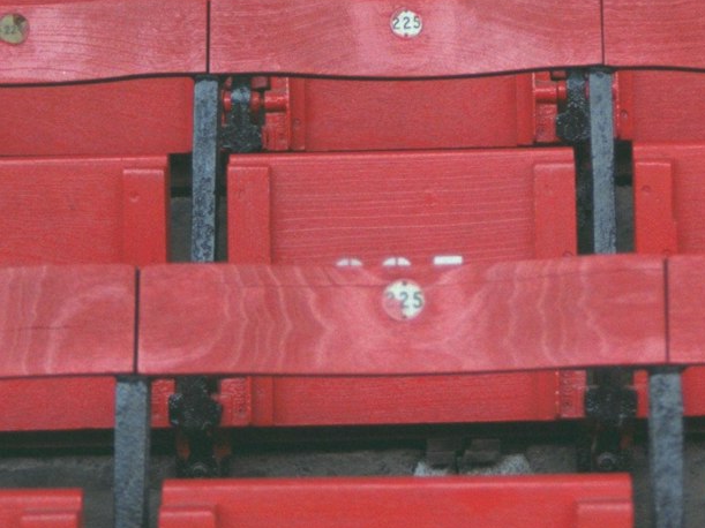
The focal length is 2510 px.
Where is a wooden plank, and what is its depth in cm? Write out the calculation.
Pixel: (383, 333)
Edges: (141, 323), (661, 312)
Span in the image = sqrt((661 - 141)**2 + (323 - 312)**2) = 520 px
Real span ~ 45.6 cm
Distance from the camera = focal length * real span / span in the image = 2510 * 45.6 / 520 = 220.1 cm
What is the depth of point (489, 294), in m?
2.213
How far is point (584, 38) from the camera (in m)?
2.831
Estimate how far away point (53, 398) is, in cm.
266.4
